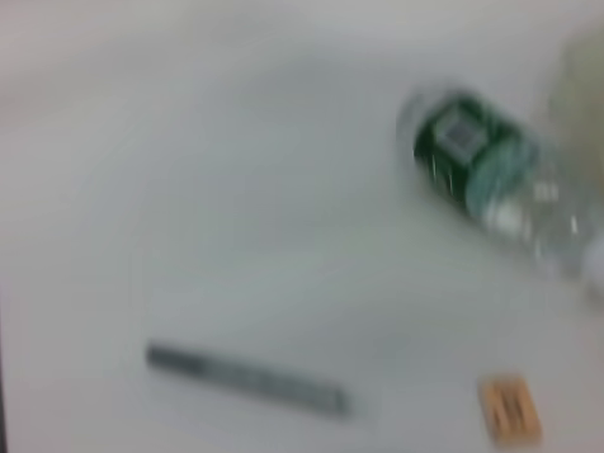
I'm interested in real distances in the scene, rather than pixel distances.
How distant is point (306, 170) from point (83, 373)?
20.3 cm

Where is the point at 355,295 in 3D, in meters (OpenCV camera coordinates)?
(0.032, 0.040, 0.450)

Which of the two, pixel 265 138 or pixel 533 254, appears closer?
pixel 533 254

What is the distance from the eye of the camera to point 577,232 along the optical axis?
46.8cm

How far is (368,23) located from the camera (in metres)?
0.675

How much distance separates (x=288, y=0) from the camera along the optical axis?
0.718 meters

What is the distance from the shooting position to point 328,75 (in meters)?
0.621

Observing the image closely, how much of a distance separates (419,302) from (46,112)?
0.351 m

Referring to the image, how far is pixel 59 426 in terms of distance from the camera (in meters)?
0.406

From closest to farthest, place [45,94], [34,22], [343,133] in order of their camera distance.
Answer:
[343,133] → [45,94] → [34,22]

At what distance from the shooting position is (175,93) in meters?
0.623

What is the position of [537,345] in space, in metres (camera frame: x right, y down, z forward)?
(0.127, 0.064, 0.412)

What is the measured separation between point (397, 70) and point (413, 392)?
1.001 feet

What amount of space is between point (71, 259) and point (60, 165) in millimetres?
102

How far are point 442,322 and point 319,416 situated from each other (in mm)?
90

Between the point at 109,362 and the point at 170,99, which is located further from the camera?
the point at 170,99

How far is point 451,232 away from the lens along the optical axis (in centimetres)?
47.9

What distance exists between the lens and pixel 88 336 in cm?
44.8

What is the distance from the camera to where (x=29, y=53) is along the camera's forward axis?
0.689m

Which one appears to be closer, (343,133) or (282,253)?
(282,253)

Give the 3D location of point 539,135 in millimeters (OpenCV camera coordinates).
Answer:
(167, -64, 539)

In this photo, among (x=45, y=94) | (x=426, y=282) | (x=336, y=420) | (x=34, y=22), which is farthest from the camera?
(x=34, y=22)

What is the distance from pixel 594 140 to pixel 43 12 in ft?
1.700
